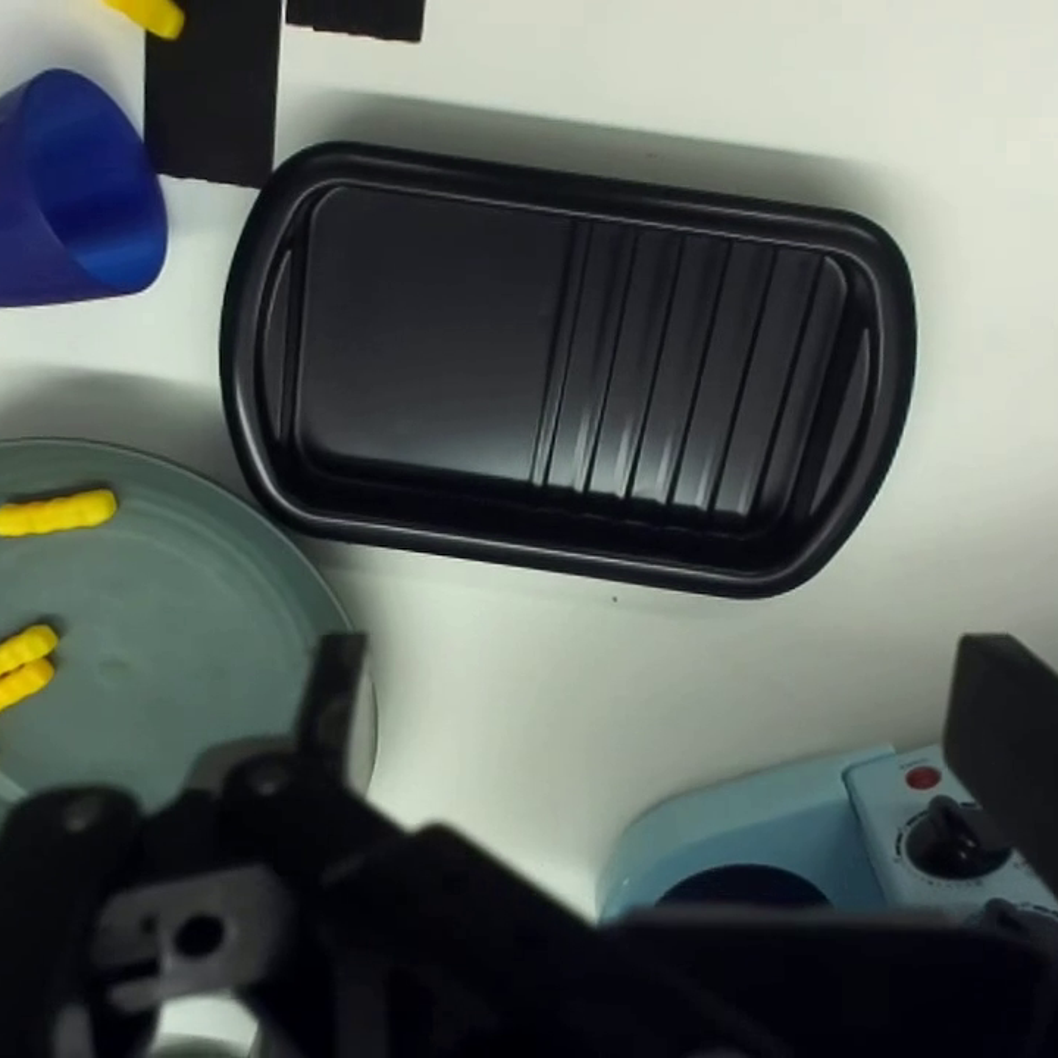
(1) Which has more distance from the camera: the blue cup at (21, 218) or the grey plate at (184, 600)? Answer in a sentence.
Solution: The farther one is the grey plate.
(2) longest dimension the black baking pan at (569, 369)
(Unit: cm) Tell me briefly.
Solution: Estimated 25.8 cm.
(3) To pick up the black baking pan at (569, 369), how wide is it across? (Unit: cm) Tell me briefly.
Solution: 15.0 cm
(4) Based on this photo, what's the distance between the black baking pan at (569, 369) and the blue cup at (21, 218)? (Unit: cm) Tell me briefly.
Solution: Around 20.6 cm, point to point.
